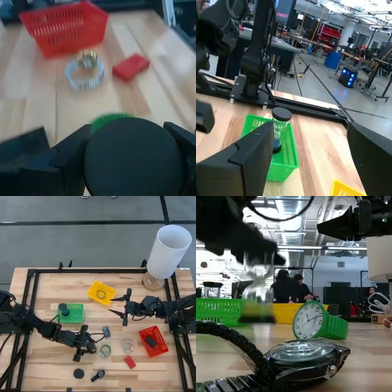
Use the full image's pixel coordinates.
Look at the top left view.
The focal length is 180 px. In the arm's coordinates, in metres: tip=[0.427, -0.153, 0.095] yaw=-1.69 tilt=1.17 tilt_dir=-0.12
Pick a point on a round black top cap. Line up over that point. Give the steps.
Round black top cap: at (132, 160)
Spot straight below the gripper: (124, 191)
Offset right in the picture ≈ -0.002 m
Offset up in the picture ≈ -0.029 m, after correcting for the viewing angle (in raw pixels, the point is above the landing spot)
Picture right, in the arm's axes = (cos(yaw), sin(yaw)) = (cos(-1.69), sin(-1.69)) = (-0.119, -0.993)
Picture up, in the arm's axes = (-sin(yaw), cos(yaw)) = (0.993, -0.119)
Move = offset right * picture right + offset up * picture up = -0.002 * (-0.119, -0.993) + (-0.029) * (0.993, -0.119) = (-0.029, 0.005) m
Target = tip + move = (0.427, -0.153) + (-0.029, 0.005) = (0.398, -0.148) m
Distance to move = sqrt((-0.029)^2 + 0.005^2) = 0.029 m
Lined up to begin with (within 0.02 m)? 0.029 >= 0.02, so no
